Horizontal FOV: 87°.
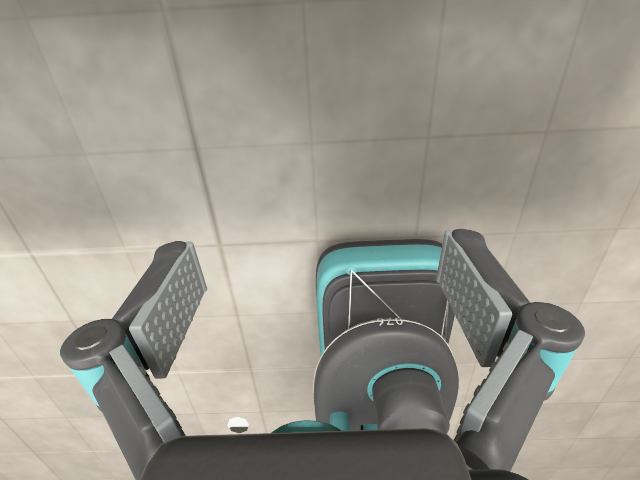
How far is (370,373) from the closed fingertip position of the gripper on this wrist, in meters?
0.72

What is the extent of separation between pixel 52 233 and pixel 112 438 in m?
1.18

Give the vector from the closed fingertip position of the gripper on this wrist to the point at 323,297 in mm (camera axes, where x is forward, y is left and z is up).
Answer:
(806, -10, -154)

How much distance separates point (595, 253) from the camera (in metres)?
1.05

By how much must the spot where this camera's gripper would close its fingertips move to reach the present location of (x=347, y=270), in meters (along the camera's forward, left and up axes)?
(0.728, -0.071, -0.071)

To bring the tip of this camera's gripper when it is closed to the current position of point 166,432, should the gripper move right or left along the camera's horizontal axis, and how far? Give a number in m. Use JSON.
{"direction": "left", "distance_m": 0.033}

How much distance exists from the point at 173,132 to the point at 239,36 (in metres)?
0.29

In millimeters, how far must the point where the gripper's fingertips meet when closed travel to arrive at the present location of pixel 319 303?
864

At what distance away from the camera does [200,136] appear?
860 mm

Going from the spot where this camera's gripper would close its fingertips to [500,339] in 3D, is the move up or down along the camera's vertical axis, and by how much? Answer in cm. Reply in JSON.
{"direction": "down", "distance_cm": 2.1}

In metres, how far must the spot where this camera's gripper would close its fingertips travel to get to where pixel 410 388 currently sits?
0.69

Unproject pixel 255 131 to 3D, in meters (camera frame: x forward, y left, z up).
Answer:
(0.853, 0.164, 0.276)

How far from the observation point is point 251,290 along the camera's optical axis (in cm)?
113.3

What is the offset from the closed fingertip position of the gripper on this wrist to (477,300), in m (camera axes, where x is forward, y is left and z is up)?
(-0.033, -0.049, -0.011)

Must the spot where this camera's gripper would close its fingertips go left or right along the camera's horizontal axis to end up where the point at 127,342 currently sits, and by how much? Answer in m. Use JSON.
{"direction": "left", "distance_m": 0.054}

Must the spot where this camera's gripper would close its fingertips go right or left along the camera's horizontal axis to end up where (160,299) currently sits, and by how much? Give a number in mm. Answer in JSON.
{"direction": "left", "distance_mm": 50}

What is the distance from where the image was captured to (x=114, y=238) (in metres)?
1.02

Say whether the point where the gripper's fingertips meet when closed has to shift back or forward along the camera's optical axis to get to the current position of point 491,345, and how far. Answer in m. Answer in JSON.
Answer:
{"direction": "back", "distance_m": 0.037}

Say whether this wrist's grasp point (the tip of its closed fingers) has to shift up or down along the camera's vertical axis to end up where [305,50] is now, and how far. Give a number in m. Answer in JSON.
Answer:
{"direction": "up", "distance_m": 0.436}

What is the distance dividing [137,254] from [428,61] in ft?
3.22
